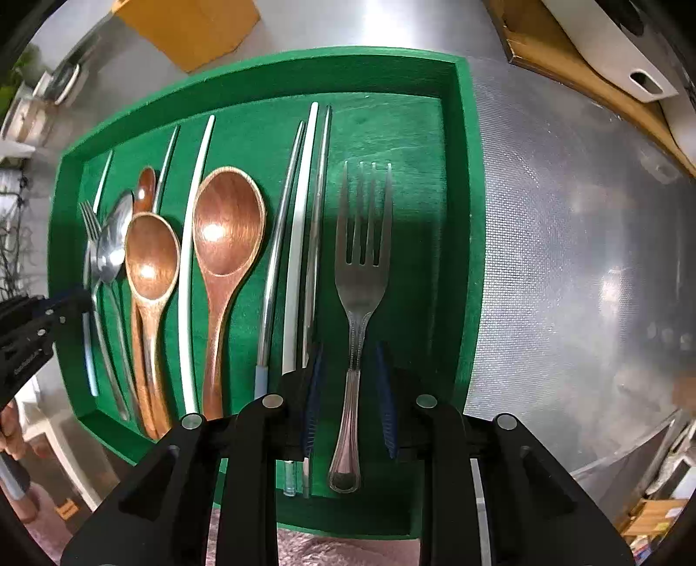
nearest to cam (pixel [456, 143]|pixel [558, 213]): pixel [456, 143]
the steel fork at pixel [362, 286] camera range (meters): 0.120
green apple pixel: No green apple in this image
